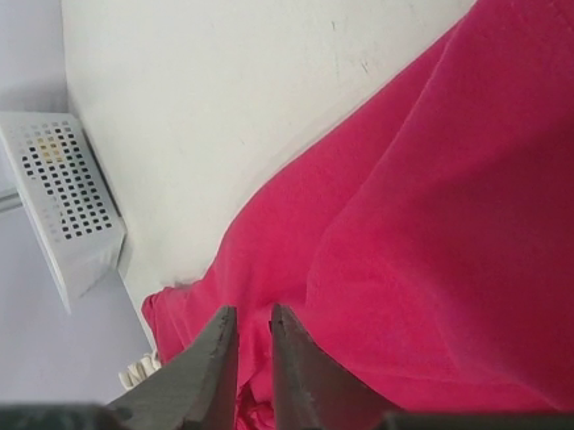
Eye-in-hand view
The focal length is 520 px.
Q: Is the spot at 569,303 in front of the spot at 156,66, as seen from the camera?
1: No
2: Yes
A: 2: Yes
Q: How distant is the spot at 156,66 from the spot at 362,308?
1: 248 mm
2: 2014 mm
3: 499 mm
4: 1003 mm
A: 1: 248 mm
Q: Pick the nearer of the spot at 3,38 and the spot at 190,38.
1: the spot at 3,38
2: the spot at 190,38
A: 2: the spot at 190,38
Q: What depth does the camera see the spot at 362,308 at?
1: 130 mm
2: 222 mm
3: 649 mm
4: 380 mm
A: 2: 222 mm
Q: Guess how far the spot at 302,117 is from the lens.
1: 474 mm
2: 966 mm
3: 232 mm
A: 3: 232 mm
Q: Please report the distance between the lens and the spot at 17,233.
1: 934 mm
2: 285 mm
3: 157 mm
4: 516 mm
A: 1: 934 mm
Q: Quick check: how far is the spot at 190,38 from the spot at 3,38?
1: 385 mm
2: 1661 mm
3: 800 mm
4: 3449 mm
A: 1: 385 mm
